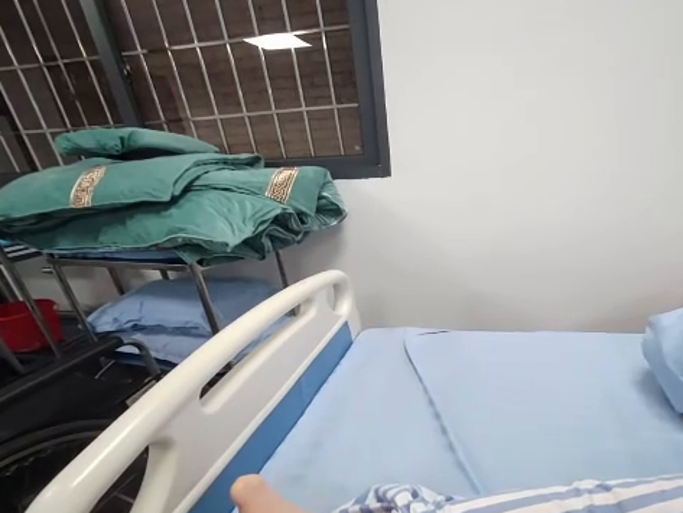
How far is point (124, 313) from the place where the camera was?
1638 millimetres

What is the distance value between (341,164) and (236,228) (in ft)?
1.90

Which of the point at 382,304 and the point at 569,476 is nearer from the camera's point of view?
the point at 569,476

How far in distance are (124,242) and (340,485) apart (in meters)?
1.03

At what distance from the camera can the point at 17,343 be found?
174.5 centimetres

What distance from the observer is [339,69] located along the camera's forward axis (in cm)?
212.3

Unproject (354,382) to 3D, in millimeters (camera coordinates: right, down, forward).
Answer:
(30, 337, 882)

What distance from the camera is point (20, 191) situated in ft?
4.54

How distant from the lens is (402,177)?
1650mm

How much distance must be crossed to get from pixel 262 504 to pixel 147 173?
107.1 centimetres

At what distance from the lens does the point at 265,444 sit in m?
0.68

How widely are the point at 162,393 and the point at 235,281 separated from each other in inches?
50.84

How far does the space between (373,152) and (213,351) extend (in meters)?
1.10

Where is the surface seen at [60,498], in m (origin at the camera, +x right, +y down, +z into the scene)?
(-0.237, 0.273, 0.387)

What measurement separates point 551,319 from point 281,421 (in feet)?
3.59

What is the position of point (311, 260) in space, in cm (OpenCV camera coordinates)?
(-9.5, 2.4, 164.2)

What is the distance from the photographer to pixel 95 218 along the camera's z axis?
4.407 ft

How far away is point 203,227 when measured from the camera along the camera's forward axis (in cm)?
106.8

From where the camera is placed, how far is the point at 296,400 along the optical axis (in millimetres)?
773
